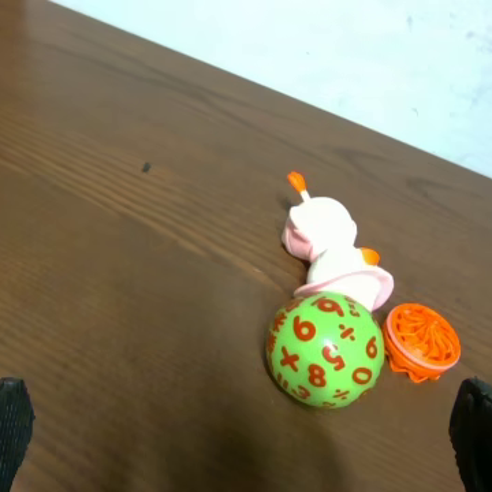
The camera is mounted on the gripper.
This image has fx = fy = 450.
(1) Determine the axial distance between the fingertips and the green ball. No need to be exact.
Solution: 12 cm.
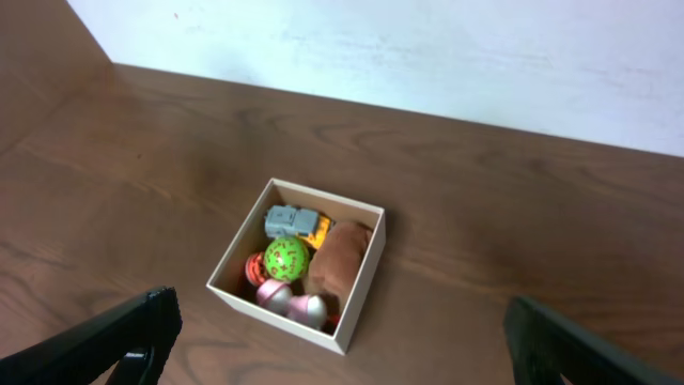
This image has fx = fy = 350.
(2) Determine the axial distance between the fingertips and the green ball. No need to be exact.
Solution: 34 cm.
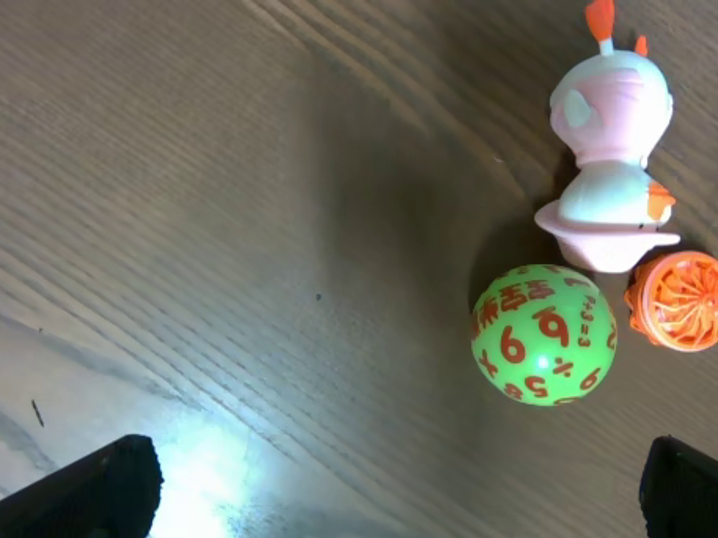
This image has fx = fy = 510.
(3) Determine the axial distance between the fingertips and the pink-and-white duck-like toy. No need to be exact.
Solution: 18 cm.
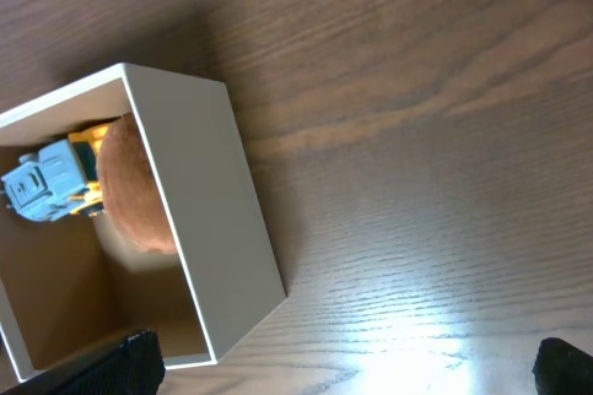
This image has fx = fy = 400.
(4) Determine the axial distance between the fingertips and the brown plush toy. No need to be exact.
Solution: 17 cm.
